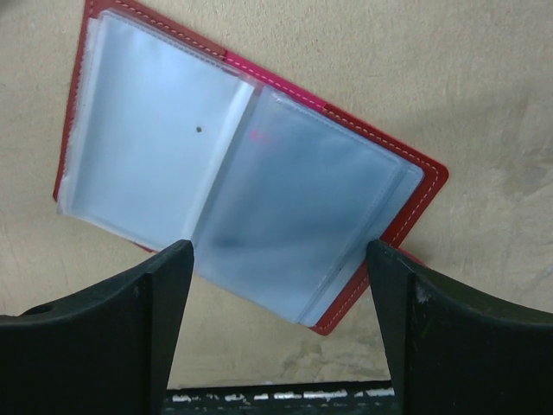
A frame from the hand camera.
Input: how much further forward from the gripper tips to the card holder at pixel (188, 143)
Report lengths in m. Return JSON.
Output: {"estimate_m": 0.032}
Input: State the lateral offset of the card holder at pixel (188, 143) with respect to the gripper tips. Report lengths in m. Return JSON. Count left as positive.
Output: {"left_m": 0.039}
